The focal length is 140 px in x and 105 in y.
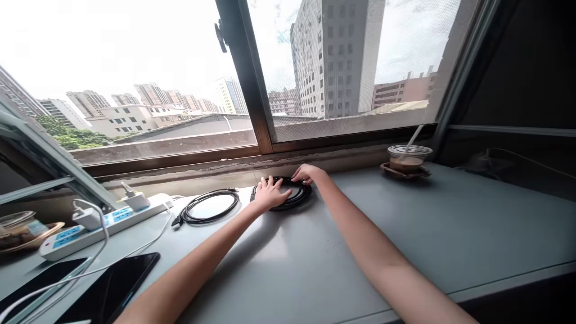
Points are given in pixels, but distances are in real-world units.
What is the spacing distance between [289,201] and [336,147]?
332 millimetres

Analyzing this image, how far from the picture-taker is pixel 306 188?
15.69 inches

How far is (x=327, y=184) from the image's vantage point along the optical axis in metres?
0.296

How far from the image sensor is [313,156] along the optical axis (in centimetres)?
53.2

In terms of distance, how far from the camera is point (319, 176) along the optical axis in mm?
316

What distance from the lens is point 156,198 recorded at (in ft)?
1.447

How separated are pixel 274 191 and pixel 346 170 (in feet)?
1.108

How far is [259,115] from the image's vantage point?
445 mm

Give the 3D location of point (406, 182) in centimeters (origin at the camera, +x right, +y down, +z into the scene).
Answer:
(37.2, 8.0, 44.0)

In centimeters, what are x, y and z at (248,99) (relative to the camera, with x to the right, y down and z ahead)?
(-11.5, -24.8, 41.7)

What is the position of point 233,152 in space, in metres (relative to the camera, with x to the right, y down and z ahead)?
(-0.236, -0.061, 0.612)

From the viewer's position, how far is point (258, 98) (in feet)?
1.386

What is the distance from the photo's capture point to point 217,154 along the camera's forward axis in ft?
1.995

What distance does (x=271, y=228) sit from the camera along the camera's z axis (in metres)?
0.308

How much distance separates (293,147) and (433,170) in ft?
1.628
